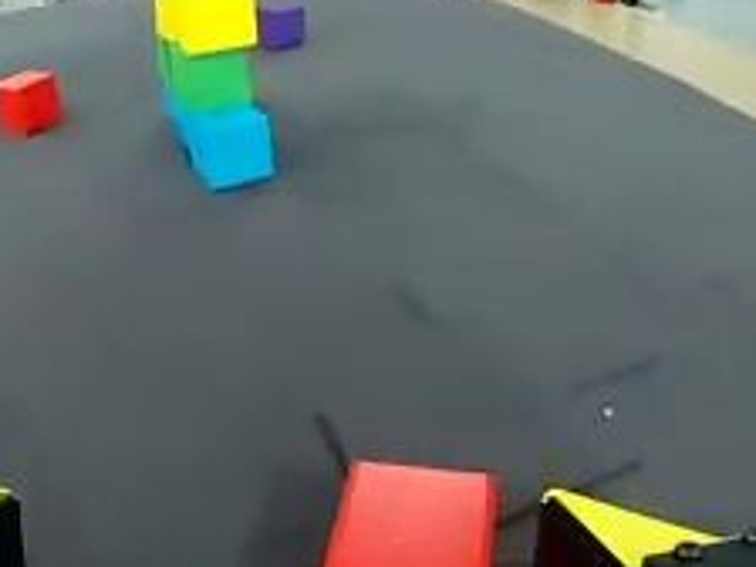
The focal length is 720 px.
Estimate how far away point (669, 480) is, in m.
0.160
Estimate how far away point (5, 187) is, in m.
0.338
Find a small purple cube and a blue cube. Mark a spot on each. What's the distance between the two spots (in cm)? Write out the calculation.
Small purple cube: at (278, 32), depth ≈ 51.7 cm
Blue cube: at (227, 143), depth ≈ 31.2 cm
Offset across the image ≈ 11.8 cm
Depth offset = 51.7 - 31.2 = 20.5 cm
Straight-line distance = √(offset across the image² + depth offset²) = √(11.8² + 20.5²) = 23.7 cm
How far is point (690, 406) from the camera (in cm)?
18.3
